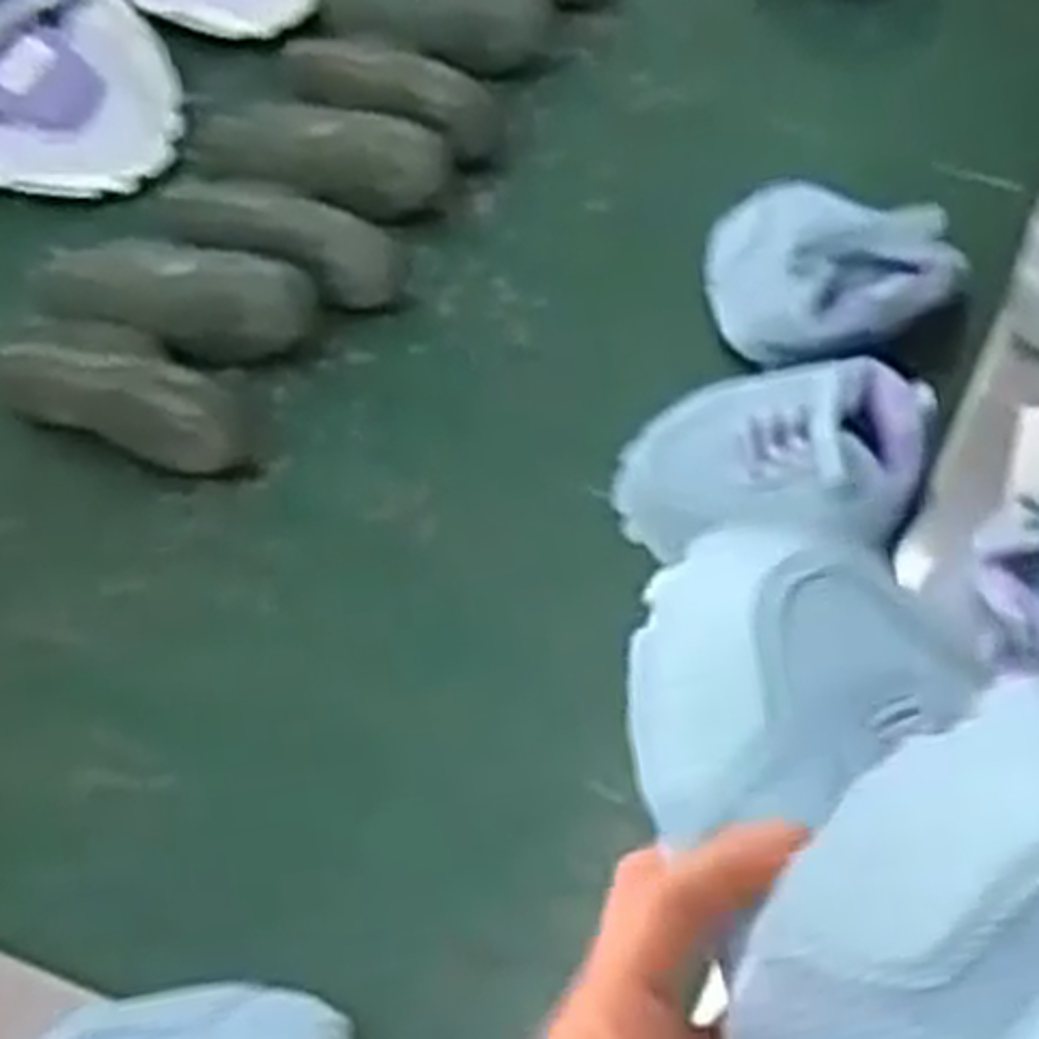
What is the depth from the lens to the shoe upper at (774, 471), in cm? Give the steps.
Opposite edges: (614, 471), (932, 455)
Physical size across the view ≈ 15.9 cm
Apparent size = sqrt((932 - 614)^2 + (471 - 455)^2) = 318 px
Focal length ≈ 1680 px
Distance = focal length * physical size / apparent size = 1680 * 15.9 / 318 = 84.0 cm
